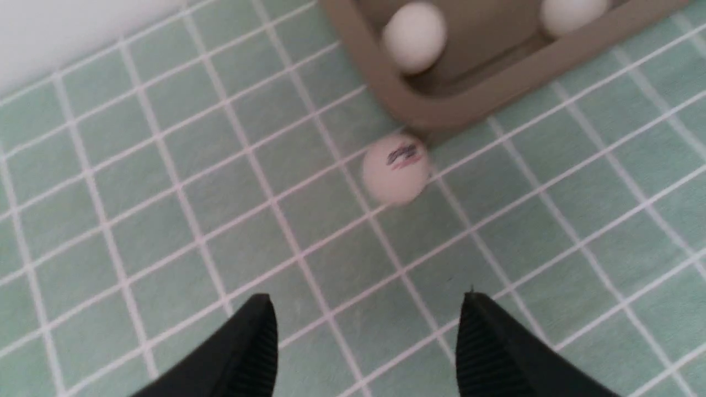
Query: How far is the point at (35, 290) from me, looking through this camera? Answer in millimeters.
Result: 299 millimetres
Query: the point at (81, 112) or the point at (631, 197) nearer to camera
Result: the point at (631, 197)
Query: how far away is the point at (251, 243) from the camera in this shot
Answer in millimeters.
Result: 299 millimetres
